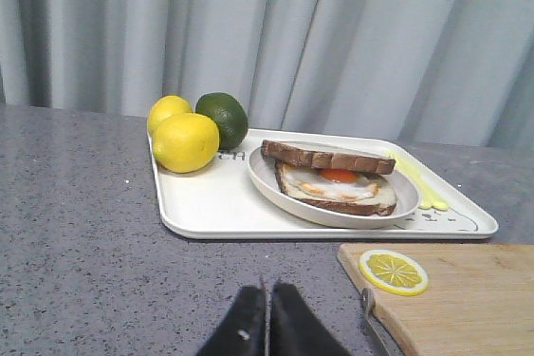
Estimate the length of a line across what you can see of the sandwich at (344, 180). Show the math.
Real span: about 14.0 cm
Opposite edges: (275, 168), (394, 190)
Apparent span = sqrt((394 - 275)^2 + (190 - 168)^2) = 121 px
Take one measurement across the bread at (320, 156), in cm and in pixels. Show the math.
Real span: about 15.5 cm
Opposite edges: (260, 151), (395, 163)
Apparent span = sqrt((395 - 260)^2 + (163 - 151)^2) = 136 px
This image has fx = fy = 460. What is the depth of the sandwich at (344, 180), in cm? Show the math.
Depth = focal length * real span / apparent span = 460 * 14.0 / 121 = 53.2 cm
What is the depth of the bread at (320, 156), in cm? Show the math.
Depth = focal length * real span / apparent span = 460 * 15.5 / 136 = 52.4 cm
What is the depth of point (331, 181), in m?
0.510
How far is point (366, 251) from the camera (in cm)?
42.4
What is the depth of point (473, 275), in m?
0.422
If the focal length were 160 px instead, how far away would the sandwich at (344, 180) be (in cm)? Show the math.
Depth = focal length * real span / apparent span = 160 * 14.0 / 121 = 18.5 cm
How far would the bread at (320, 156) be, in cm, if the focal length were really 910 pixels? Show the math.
Depth = focal length * real span / apparent span = 910 * 15.5 / 136 = 103.7 cm
